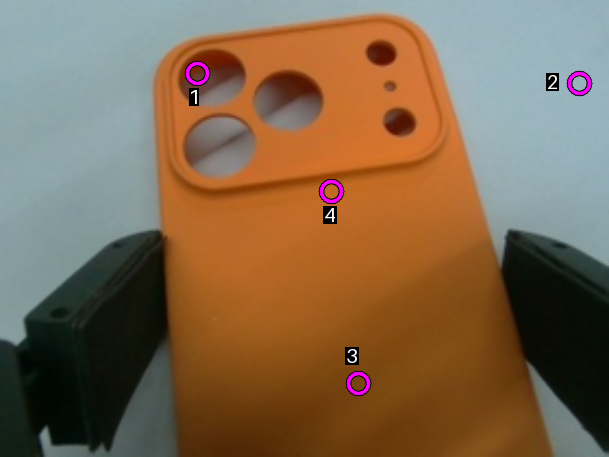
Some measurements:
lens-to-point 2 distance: 12 centimetres
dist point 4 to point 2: 9 centimetres
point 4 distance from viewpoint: 9 centimetres
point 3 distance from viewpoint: 8 centimetres
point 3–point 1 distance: 8 centimetres
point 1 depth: 10 centimetres
